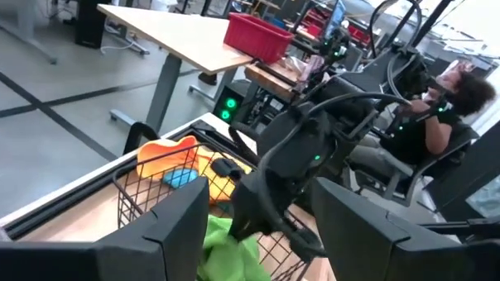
Prompt: Does the end effector have to travel left to line up with the green towel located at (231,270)? Return a boolean.
Response: True

Prompt: how far do I still have to push forward to be even with the green towel
Report lengths in m. No need to be exact.
Response: Approx. 0.19 m

Prompt: Find how much the green towel is above or below the end effector axis, per the wrist camera. Report lengths in m. No need to be exact.
Response: Down by 0.23 m

